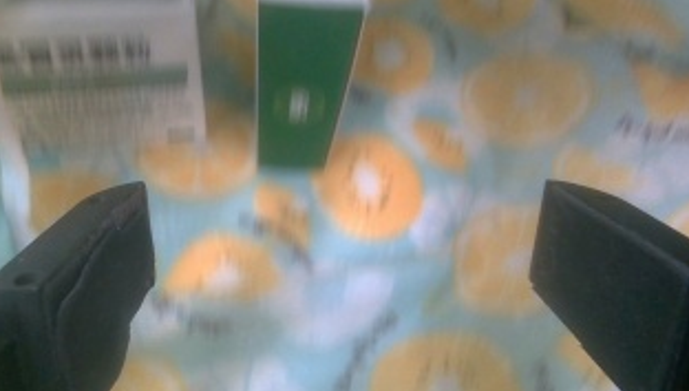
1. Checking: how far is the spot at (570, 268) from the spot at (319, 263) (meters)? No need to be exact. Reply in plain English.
Going straight from the spot at (570, 268) to the spot at (319, 263) covers 0.10 m.
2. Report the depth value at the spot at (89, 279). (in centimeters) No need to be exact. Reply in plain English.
The spot at (89, 279) appears at a camera distance of 7 cm.
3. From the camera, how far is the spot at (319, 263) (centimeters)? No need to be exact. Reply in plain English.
From the viewpoint of this photo, the spot at (319, 263) is 18 cm away.
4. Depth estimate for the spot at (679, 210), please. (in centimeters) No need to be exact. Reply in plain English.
Looking through the camera, the spot at (679, 210) is about 22 cm away.
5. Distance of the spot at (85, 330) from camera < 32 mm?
no
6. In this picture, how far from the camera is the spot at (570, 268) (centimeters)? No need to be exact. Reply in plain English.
Along the camera's viewing axis, the spot at (570, 268) is 9 cm out.
